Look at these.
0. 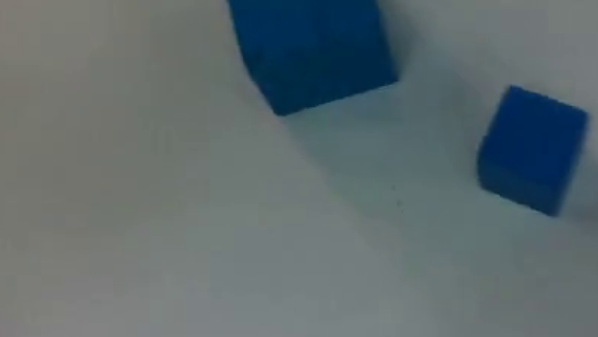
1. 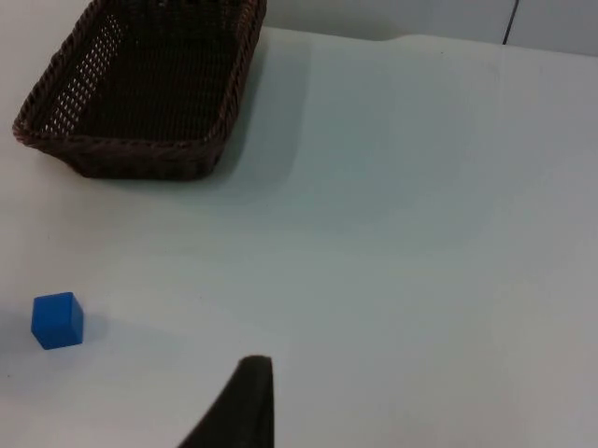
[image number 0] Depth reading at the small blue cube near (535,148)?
Roughly 30.5 cm.
